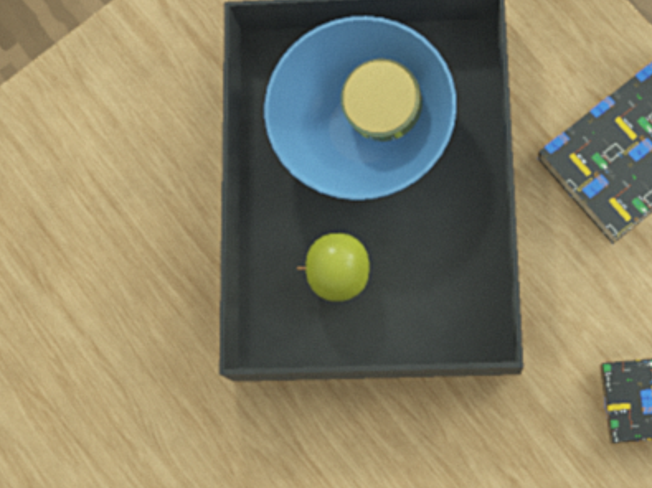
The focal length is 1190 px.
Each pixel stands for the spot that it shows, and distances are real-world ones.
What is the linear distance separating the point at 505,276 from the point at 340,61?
0.962ft

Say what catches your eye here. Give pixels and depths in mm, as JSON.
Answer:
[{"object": "box", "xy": [647, 399], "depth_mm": 1180}, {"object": "can", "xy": [382, 99], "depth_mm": 1250}, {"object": "book", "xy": [641, 145], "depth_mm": 1230}, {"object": "bowl", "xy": [322, 121], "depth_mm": 1300}]

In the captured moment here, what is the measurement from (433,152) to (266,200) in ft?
0.630

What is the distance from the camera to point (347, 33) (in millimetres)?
1264

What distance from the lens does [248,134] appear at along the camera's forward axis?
131.3 cm

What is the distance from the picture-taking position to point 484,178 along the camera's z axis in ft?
4.171

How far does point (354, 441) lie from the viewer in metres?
1.233

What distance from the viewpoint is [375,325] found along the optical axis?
1.252m

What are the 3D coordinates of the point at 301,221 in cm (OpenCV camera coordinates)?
(-2.7, -2.4, 128.5)

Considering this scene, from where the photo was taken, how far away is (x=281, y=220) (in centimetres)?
128.8

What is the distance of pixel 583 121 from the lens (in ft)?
4.076

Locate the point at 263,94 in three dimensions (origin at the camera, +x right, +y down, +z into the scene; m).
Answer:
(-0.070, -0.167, 1.321)

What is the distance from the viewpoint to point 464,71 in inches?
51.15
